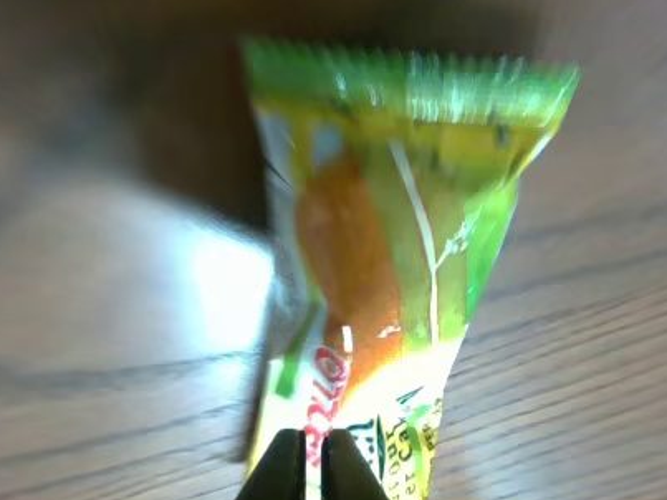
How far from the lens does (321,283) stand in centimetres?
10.2

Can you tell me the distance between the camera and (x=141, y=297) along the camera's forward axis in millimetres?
120

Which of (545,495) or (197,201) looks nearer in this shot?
(197,201)

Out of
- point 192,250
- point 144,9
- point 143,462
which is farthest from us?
point 143,462

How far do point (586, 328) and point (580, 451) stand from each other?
0.046 m

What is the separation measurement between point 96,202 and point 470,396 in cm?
10.5

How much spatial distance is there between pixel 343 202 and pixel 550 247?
5.7 cm

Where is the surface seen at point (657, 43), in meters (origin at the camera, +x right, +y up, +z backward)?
(0.063, 0.040, -0.108)

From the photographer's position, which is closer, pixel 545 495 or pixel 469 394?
pixel 469 394

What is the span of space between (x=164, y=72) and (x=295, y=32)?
0.083ft

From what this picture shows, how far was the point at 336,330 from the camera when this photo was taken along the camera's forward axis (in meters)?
0.103

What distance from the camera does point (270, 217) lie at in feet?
0.376

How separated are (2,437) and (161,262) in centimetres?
6.9

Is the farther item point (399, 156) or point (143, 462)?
point (143, 462)

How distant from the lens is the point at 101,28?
9.4 centimetres

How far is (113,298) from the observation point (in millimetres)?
119

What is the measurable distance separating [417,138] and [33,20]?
0.070m

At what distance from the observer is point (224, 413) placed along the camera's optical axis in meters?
0.138

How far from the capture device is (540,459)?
0.525ft

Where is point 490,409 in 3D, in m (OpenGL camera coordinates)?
(0.043, -0.044, -0.148)

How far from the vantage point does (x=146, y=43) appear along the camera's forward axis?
9.6 cm

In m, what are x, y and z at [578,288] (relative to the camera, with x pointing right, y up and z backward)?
(0.059, -0.010, -0.133)

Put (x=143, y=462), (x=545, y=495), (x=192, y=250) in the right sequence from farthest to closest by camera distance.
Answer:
1. (x=545, y=495)
2. (x=143, y=462)
3. (x=192, y=250)
